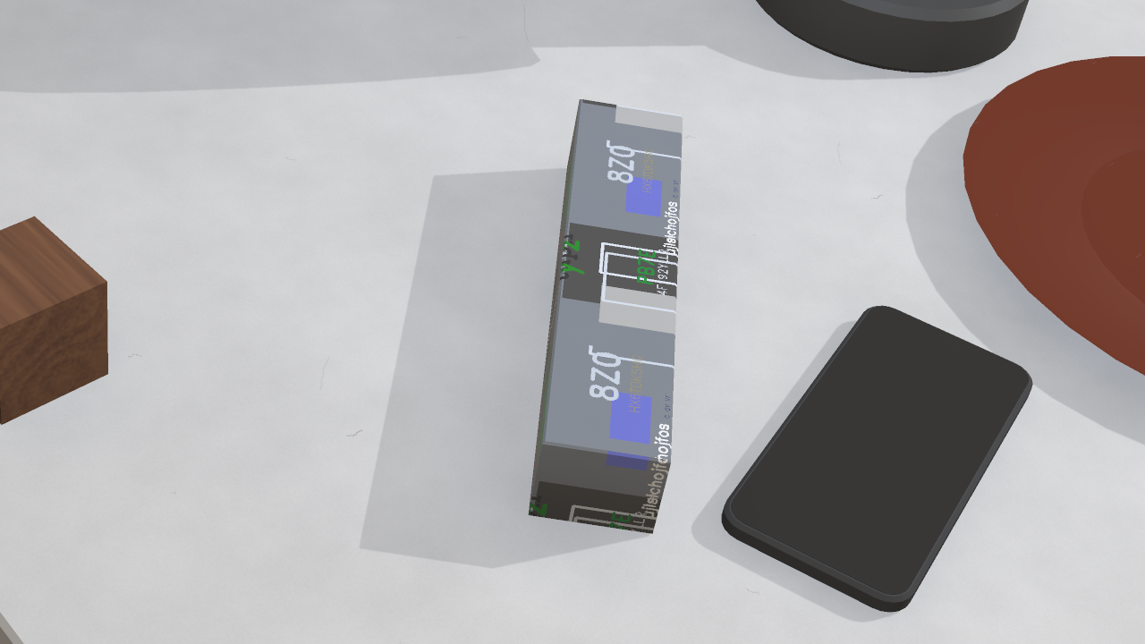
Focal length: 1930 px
Operator: Not the length, the width: how wide is the box at pixel (612, 324)?
[A] 4.4 cm
[B] 2.2 cm
[C] 1.0 cm
[D] 9.1 cm
Robot: A
Operator: what depth is the box at pixel (612, 324) at
[A] 68.4 cm
[B] 20.5 cm
[C] 30.6 cm
[D] 45.8 cm
Robot: A
